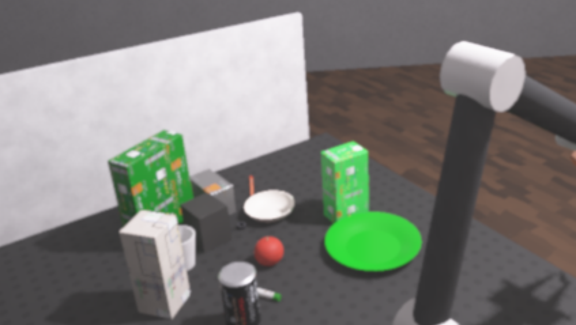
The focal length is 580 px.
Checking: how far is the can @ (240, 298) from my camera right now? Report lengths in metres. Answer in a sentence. The distance between the camera and the can @ (240, 298) comes out to 1.06 m.
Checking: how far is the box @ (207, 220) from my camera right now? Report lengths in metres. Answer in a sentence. The distance between the camera and the box @ (207, 220) comes out to 1.31 m.
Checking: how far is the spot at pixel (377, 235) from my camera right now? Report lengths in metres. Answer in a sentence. The distance between the camera and the spot at pixel (377, 235) comes out to 1.33 m.
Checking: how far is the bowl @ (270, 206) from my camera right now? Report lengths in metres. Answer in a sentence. The distance between the camera and the bowl @ (270, 206) comes out to 1.47 m.
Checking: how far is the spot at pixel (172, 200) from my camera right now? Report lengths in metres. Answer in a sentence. The distance between the camera and the spot at pixel (172, 200) comes out to 1.39 m.
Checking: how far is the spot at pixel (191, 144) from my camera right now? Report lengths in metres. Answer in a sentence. The distance between the camera and the spot at pixel (191, 144) comes out to 1.73 m.
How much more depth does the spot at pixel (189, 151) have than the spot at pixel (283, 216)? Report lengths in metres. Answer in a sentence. With the spot at pixel (283, 216) set to zero depth, the spot at pixel (189, 151) sits at 0.34 m.
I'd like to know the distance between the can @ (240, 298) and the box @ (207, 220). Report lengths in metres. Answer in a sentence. The straight-line distance between the can @ (240, 298) and the box @ (207, 220) is 0.28 m.
